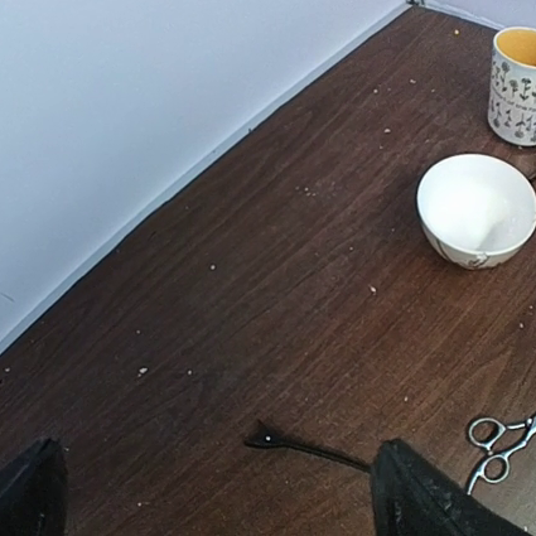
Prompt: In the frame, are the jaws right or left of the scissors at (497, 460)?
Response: left

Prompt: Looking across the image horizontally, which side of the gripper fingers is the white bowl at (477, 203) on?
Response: right

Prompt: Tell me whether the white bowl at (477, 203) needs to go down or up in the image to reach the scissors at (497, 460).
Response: down

